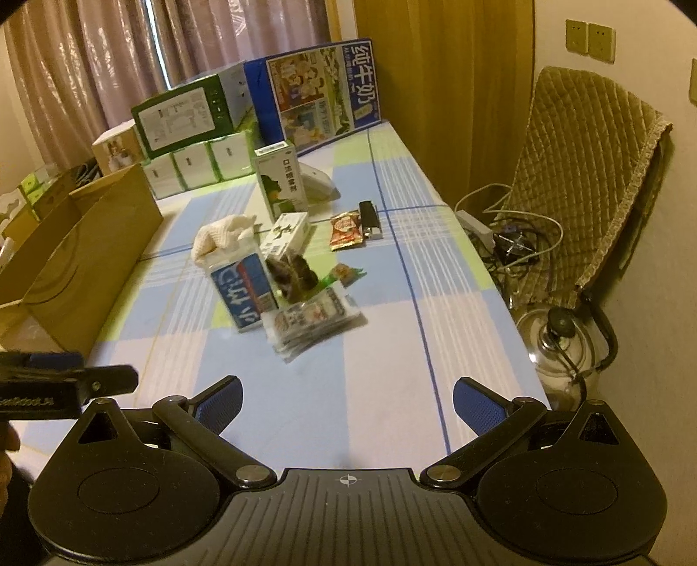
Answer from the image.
Question: how far is the steel kettle seen at x=562, y=343 from the white cloth seen at x=219, y=237 in real life
I need it in mm.
Answer: ~510 mm.

Question: Camera distance of the black lighter seen at x=369, y=218 in mm?
Answer: ~430 mm.

Question: Depth-wise, which is further back, the red snack packet seen at x=346, y=229 or pixel x=161, y=383?
Answer: The red snack packet seen at x=346, y=229.

Question: Work out which of pixel x=404, y=110 and the steel kettle seen at x=562, y=343 is closer to the camera.
Answer: The steel kettle seen at x=562, y=343.

